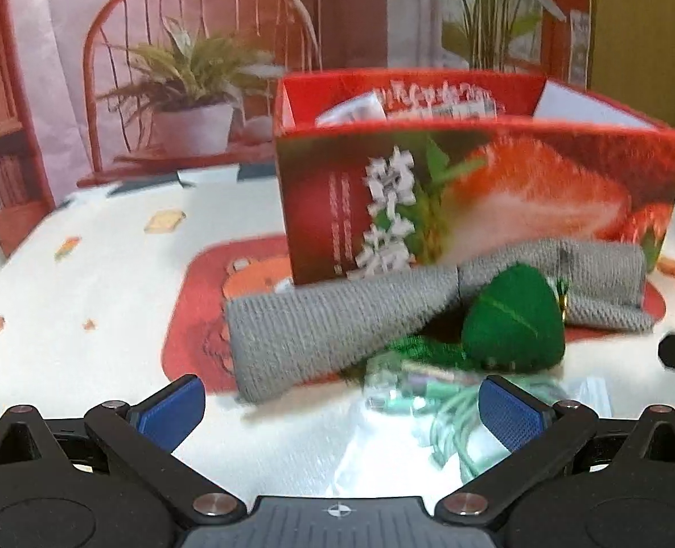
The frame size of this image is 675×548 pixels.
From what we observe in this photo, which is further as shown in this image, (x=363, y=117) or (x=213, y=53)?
(x=213, y=53)

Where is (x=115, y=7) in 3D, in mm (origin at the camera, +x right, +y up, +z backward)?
(-380, 454, -534)

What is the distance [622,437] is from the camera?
0.244 feet

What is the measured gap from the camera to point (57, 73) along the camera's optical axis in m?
0.583

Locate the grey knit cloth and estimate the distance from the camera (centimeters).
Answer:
[348,327], 21.6 centimeters

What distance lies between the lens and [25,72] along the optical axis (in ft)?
1.863

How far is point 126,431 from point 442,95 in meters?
0.435

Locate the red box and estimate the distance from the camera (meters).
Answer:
(479, 202), 0.239 meters

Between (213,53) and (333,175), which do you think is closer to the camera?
(333,175)

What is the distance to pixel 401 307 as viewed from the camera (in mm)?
225

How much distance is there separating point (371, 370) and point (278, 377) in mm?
55

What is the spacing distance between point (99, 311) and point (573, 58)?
83.5 cm

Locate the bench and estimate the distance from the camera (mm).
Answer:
(81, 293), 322 mm

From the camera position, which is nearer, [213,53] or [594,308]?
[594,308]

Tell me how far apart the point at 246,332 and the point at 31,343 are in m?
0.210

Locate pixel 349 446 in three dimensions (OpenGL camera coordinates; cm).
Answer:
(0.6, -8.7, -19.9)

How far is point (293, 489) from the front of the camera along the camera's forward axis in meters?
0.180

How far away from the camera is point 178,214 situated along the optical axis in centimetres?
43.9

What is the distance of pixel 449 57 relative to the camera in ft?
2.083

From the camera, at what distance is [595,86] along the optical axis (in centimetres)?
64.7

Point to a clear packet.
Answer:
[422, 406]
